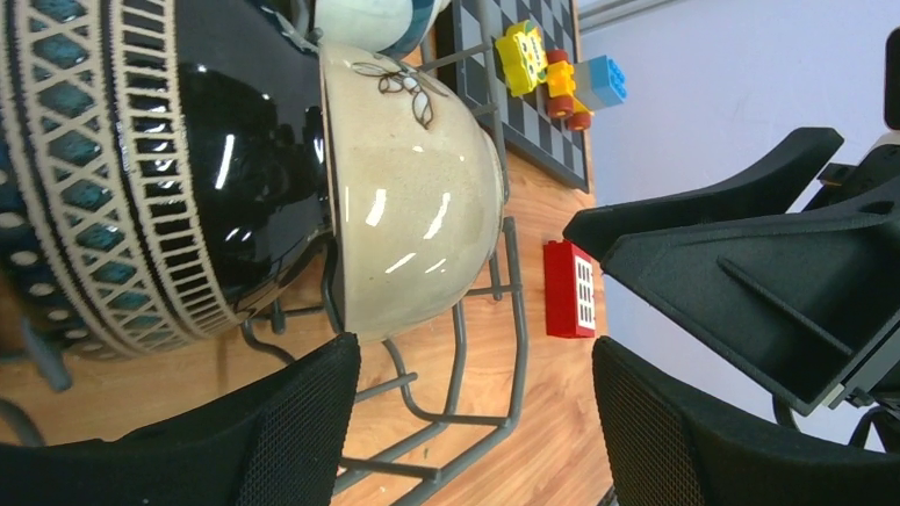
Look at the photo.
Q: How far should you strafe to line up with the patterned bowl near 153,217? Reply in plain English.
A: The lateral move that lines the hand up with the patterned bowl near 153,217 is 2.4 inches to the left.
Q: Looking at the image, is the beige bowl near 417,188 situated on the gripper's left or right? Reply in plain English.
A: Horizontally, the beige bowl near 417,188 is offset from the gripper to the left.
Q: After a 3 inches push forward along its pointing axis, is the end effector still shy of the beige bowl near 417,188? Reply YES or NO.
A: NO
